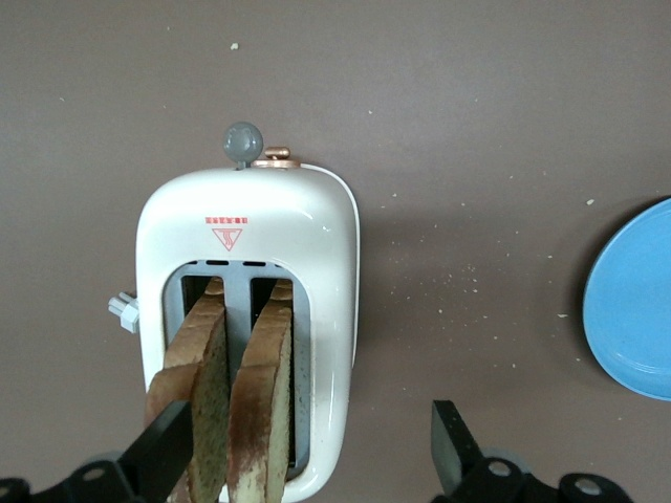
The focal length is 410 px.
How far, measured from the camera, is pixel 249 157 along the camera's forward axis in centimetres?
24.0

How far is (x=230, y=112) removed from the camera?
0.370 meters

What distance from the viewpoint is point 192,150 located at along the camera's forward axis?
379mm

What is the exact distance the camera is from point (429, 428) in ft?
1.406

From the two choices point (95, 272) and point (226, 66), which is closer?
point (226, 66)

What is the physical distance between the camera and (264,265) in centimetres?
23.4

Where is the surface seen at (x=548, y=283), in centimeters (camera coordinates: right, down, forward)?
(20.0, 2.6, 38.6)

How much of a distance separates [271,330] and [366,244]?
18.8 centimetres

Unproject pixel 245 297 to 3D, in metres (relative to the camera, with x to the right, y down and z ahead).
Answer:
(-0.055, 0.024, 0.240)

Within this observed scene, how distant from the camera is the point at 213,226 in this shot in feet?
0.741

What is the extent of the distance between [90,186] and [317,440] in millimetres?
324

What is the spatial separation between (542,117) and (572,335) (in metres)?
0.210

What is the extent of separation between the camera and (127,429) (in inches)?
17.79

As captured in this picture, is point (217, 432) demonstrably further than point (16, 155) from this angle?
No

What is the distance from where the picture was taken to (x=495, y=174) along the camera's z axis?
36.7cm

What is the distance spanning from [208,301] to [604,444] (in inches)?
16.97

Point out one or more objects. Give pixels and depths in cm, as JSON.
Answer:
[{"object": "blue plate", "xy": [634, 304], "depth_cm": 37.9}, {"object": "cream toaster", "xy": [252, 272], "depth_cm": 23.6}]

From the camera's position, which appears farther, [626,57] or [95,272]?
[95,272]
